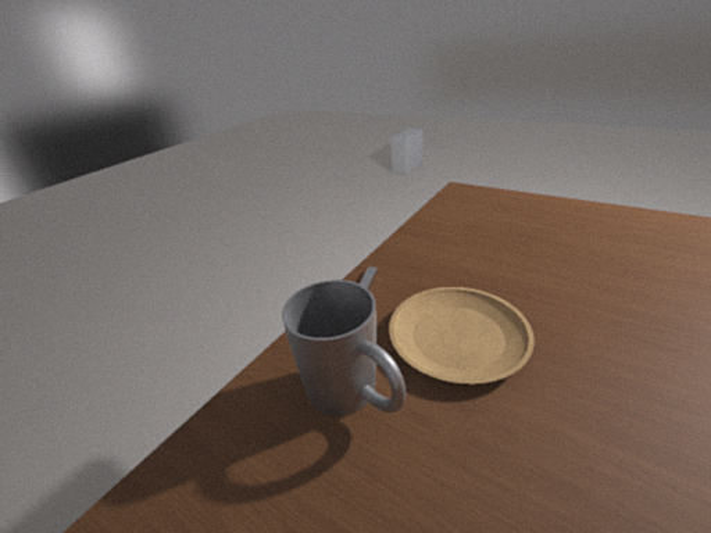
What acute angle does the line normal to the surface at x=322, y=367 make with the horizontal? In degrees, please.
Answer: 3
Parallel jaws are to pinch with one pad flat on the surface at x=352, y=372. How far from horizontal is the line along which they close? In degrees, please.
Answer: 3
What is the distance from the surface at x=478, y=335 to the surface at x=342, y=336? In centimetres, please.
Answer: 17.0
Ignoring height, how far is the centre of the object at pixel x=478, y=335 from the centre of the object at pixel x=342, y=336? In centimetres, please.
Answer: 12.3
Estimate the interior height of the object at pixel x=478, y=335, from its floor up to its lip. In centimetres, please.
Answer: 1.0
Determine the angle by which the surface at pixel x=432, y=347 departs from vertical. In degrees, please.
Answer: 90
